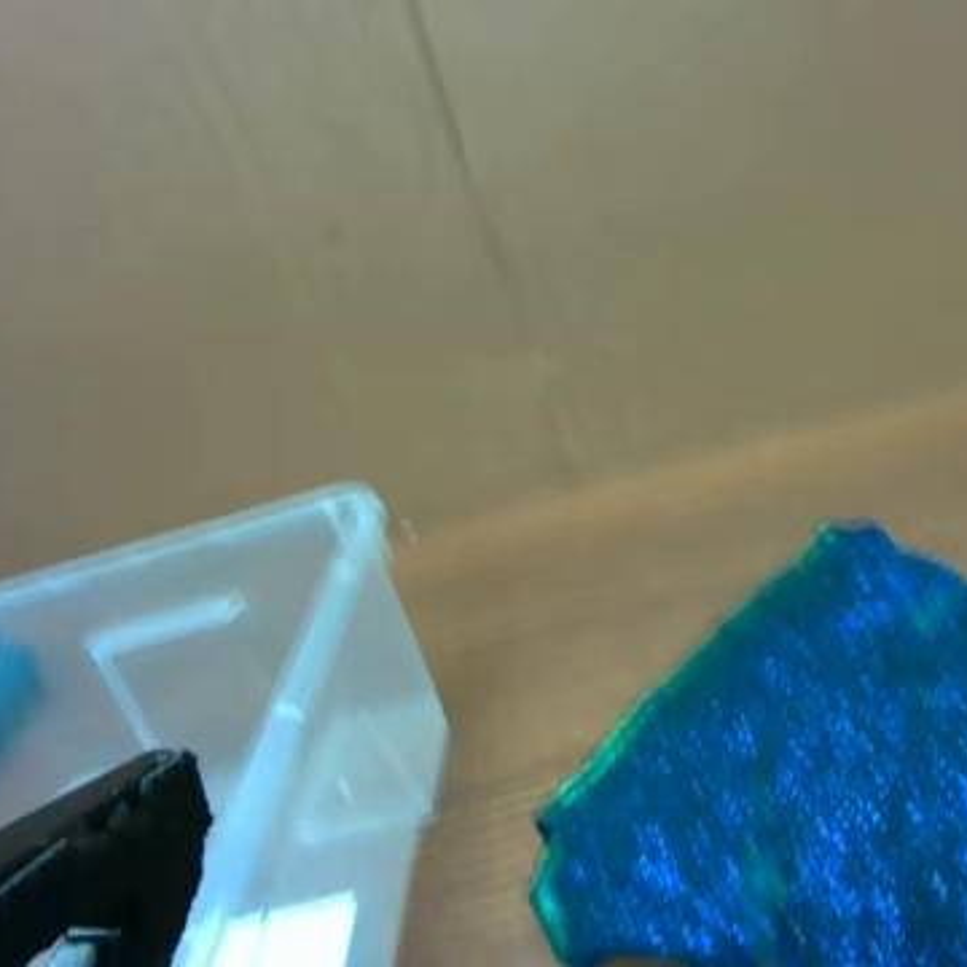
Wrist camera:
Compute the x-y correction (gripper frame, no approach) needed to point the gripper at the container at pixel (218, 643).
20.3 cm to the left / 19.3 cm down.
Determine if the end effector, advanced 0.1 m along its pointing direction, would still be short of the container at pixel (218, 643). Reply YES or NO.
YES.
